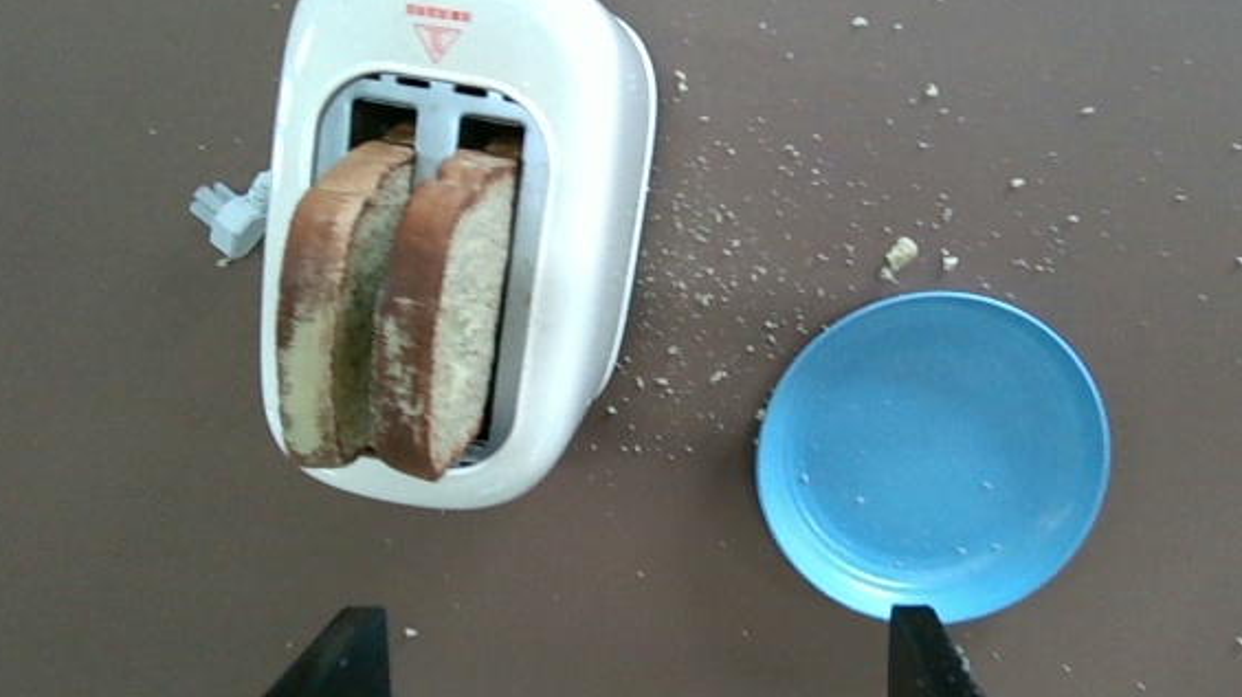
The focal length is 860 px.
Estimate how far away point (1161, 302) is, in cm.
48.1
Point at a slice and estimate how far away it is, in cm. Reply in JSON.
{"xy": [440, 302], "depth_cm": 25.6}
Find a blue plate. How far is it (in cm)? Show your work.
Pixel: (935, 447)
Endpoints: (759, 457), (1109, 457)
Apparent span = 1109 - 759 = 350 px
Physical span ≈ 19.5 cm
Distance = focal length × physical span / apparent span = 860 × 19.5 / 350 = 47.9 cm
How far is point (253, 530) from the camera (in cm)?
52.0
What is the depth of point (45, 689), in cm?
54.3
